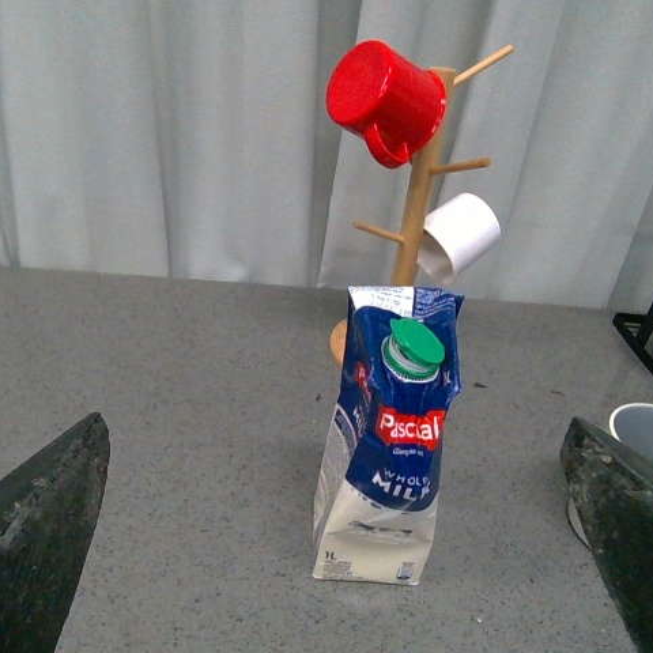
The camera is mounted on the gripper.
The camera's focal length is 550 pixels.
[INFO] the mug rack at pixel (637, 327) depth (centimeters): 67.4
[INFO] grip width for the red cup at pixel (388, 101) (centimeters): 6.5
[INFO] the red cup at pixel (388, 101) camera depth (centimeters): 39.5
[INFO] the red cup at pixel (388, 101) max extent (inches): 3.6
